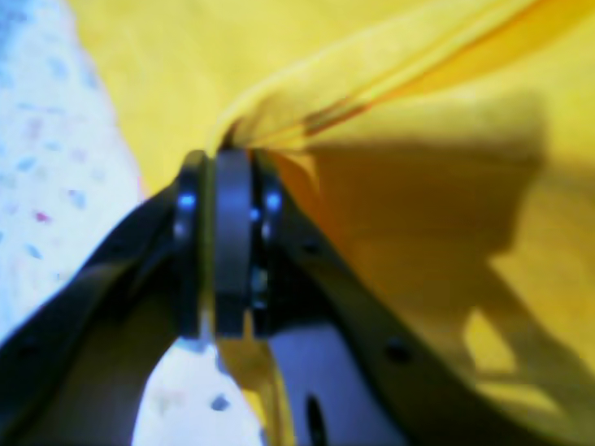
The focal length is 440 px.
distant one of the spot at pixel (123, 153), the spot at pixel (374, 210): the spot at pixel (123, 153)
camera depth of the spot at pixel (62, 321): 63 millimetres
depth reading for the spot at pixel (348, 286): 80 millimetres
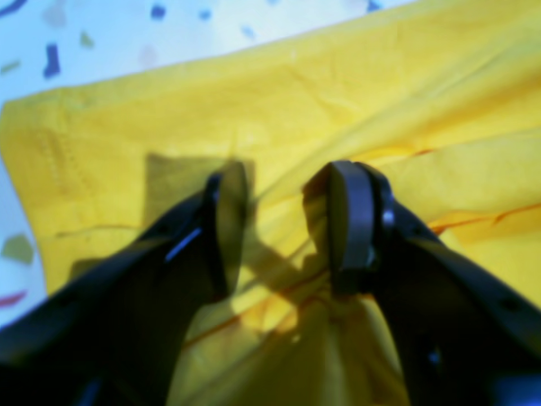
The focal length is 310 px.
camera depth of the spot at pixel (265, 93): 126 millimetres
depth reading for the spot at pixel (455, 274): 62 millimetres
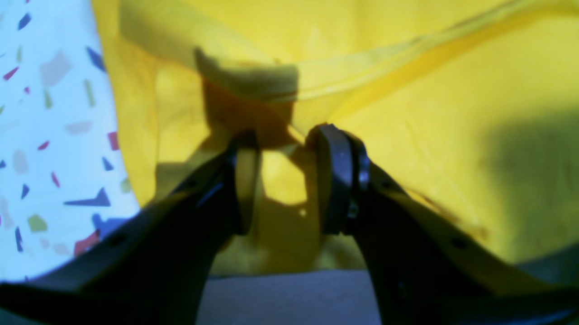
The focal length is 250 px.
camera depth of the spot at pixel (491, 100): 124 millimetres
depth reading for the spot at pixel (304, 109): 116 millimetres
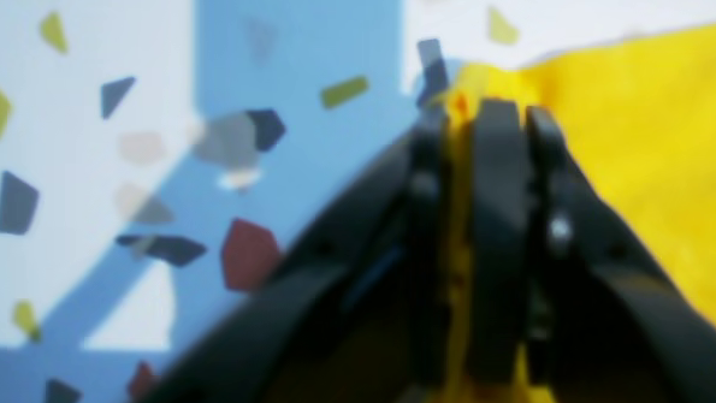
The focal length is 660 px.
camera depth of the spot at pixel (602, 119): 110 millimetres
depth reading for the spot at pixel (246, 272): 134 millimetres
